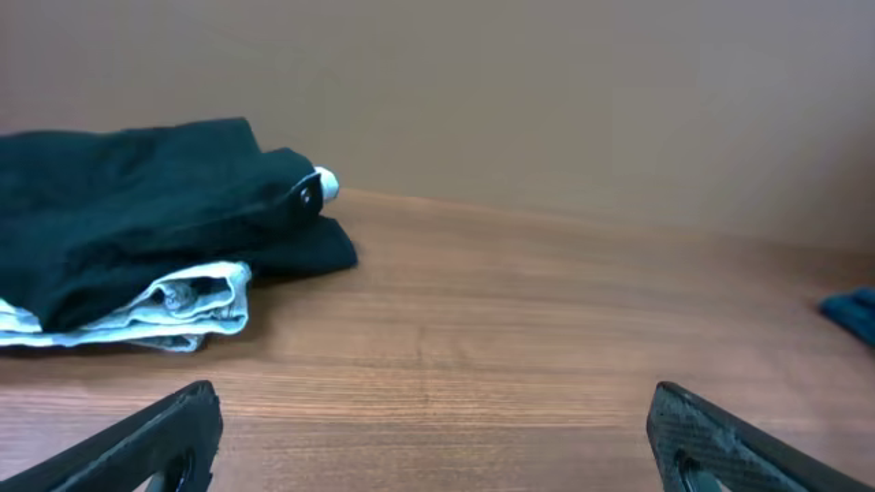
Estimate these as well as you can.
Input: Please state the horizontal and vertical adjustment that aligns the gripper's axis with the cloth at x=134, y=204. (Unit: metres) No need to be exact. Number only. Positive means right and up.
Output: [-0.22, -0.04]
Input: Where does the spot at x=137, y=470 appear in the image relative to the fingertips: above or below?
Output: below
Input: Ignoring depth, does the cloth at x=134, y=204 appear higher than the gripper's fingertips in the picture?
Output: yes
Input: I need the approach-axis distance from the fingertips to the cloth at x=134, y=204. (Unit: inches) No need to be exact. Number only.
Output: 9
